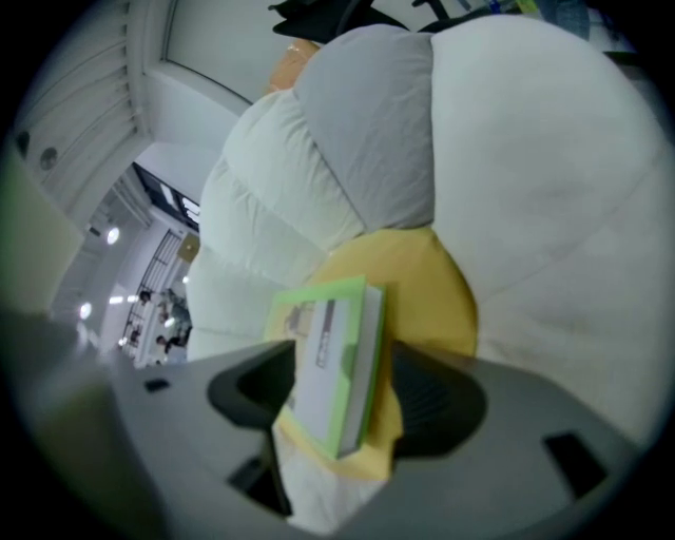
> Please report the distance between the lens and the surface at (403, 262). Roughly is fine.
About 16cm.
> Estimate the distance that separates the surface at (246, 154) and the surface at (273, 291). Roughly is fine.
About 29cm.
> Which lies at the greater depth: the surface at (246, 154) or the surface at (212, 307)?
The surface at (212, 307).
> Estimate depth: the surface at (273, 291). Roughly is fine.
About 34cm.
